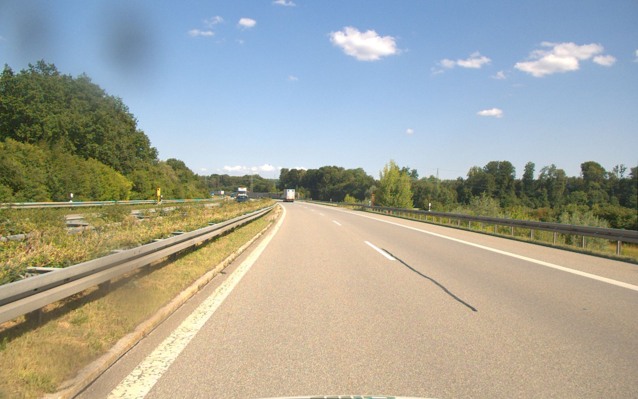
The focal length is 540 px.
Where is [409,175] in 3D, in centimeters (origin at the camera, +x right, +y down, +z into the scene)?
(1077, -253, 6798)

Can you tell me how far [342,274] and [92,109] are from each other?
71001 mm

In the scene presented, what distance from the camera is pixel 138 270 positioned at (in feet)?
27.2

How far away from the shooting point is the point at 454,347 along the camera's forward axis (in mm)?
5529

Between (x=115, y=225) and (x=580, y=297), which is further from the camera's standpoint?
(x=115, y=225)

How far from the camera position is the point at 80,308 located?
6.30 metres

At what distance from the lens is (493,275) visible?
10.9m

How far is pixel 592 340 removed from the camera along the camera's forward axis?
19.1 feet

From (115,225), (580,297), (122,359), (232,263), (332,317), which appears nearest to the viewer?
(122,359)

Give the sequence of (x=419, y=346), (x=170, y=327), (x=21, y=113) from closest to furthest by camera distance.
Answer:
(x=419, y=346), (x=170, y=327), (x=21, y=113)

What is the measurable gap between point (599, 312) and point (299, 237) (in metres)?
14.5

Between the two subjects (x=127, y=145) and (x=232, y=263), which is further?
(x=127, y=145)

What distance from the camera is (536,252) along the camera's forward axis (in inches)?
616

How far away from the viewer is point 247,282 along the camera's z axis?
974 centimetres

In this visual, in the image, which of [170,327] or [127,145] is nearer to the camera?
[170,327]

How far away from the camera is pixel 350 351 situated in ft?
18.1

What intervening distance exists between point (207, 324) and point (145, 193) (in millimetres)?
63463

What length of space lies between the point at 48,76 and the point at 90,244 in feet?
205

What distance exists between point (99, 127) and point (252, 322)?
5941cm

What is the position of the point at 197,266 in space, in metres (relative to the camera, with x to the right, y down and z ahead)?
(-2.52, 1.33, 10.72)

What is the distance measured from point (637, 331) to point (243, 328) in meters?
4.65

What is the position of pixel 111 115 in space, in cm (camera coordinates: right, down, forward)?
(-2546, -913, 6409)

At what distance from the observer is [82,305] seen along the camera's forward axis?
6.48 metres
